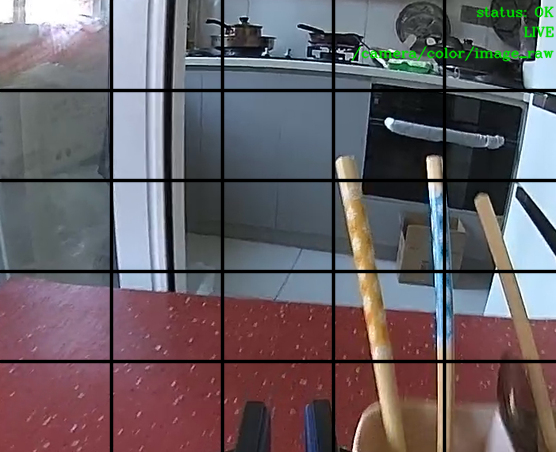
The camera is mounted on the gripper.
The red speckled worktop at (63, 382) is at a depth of 38.3 centimetres.
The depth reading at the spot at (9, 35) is 54.5 centimetres.
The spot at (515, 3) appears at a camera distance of 196.6 centimetres.
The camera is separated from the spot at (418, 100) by 177.7 centimetres.
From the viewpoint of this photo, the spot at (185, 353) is 43.8 centimetres away.
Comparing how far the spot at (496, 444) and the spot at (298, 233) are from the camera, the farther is the spot at (298, 233).
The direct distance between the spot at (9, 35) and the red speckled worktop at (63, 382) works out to 45.7 centimetres.
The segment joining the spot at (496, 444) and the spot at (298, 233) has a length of 190.4 centimetres.
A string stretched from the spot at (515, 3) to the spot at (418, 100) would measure 85.8 centimetres.
